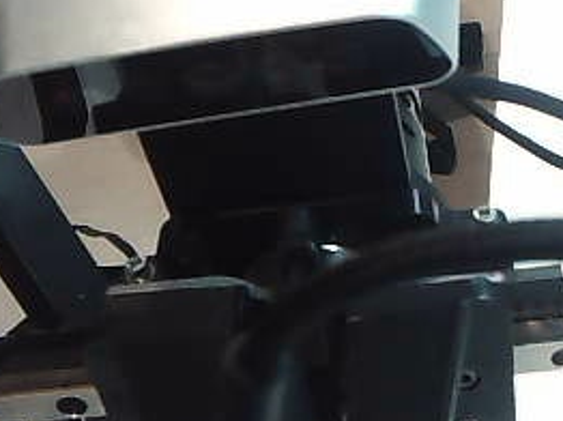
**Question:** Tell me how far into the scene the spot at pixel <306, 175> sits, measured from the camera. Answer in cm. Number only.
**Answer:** 20.5

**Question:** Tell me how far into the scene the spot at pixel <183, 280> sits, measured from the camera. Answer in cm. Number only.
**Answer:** 20.2

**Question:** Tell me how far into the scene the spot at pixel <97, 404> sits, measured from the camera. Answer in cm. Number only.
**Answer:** 21.6

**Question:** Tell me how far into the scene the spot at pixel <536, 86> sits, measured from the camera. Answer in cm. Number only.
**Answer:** 84.1

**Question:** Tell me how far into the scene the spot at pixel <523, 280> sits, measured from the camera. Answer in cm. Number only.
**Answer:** 19.9

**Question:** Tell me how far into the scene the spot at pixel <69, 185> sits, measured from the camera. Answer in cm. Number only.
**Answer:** 212.9

